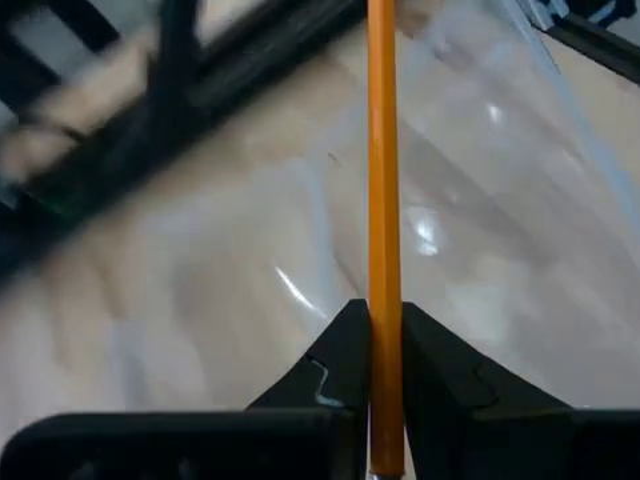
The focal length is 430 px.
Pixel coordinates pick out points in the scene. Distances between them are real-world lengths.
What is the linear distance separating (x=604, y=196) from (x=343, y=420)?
0.688 ft

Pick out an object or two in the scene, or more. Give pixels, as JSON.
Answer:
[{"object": "orange pencil", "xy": [379, 160]}]

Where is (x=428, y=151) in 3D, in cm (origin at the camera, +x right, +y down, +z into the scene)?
(6.0, -4.9, 23.7)

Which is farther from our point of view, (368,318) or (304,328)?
(304,328)

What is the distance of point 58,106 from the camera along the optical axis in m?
0.357

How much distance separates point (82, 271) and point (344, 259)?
0.177 m

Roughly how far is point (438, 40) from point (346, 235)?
0.143m

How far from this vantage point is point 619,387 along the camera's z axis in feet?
0.525

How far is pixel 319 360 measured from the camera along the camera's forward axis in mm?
73

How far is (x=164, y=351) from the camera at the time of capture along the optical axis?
0.237m

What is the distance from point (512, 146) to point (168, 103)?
230 mm

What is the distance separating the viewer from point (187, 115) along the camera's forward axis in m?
0.307

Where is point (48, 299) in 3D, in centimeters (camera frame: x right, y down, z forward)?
(-17.3, 3.8, 28.3)

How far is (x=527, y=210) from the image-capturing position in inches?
8.01

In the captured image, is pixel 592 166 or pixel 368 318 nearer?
pixel 368 318

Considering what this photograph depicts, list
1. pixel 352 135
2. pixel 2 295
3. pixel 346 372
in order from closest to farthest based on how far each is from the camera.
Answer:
pixel 346 372
pixel 352 135
pixel 2 295

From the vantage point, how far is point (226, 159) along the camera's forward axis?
0.288 m

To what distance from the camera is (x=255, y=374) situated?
0.214 meters
